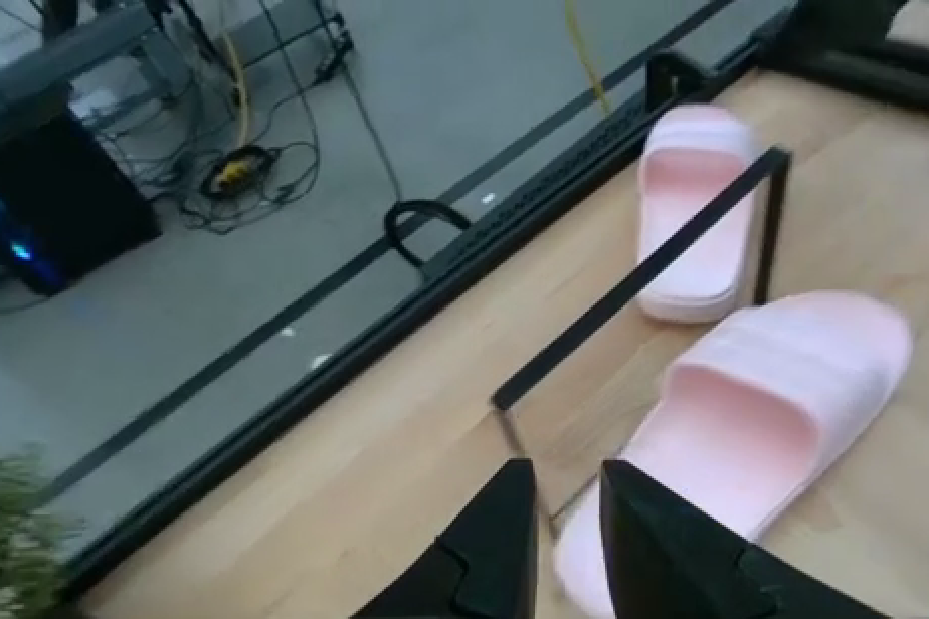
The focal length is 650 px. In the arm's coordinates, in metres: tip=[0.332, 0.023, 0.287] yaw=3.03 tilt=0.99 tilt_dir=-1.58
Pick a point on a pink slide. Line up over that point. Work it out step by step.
Pink slide: at (779, 384)
Where the gripper would land: below the picture
Gap right in the picture ≈ 0.101 m
Gap up in the picture ≈ 0.141 m
Picture right, in the arm's axes = (cos(yaw), sin(yaw)) = (cos(3.03), sin(3.03)) = (-0.994, 0.111)
Picture up, in the arm's axes = (-sin(yaw), cos(yaw)) = (-0.111, -0.994)
Move = gap right * picture right + gap up * picture up = 0.101 * (-0.994, 0.111) + 0.141 * (-0.111, -0.994) = (-0.116, -0.129) m
Target = tip + move = (0.332, 0.023) + (-0.116, -0.129) = (0.216, -0.106) m
Distance to move = sqrt((-0.116)^2 + (-0.129)^2) = 0.173 m
Already lined up (within 0.02 m)? 0.173 >= 0.02, so no
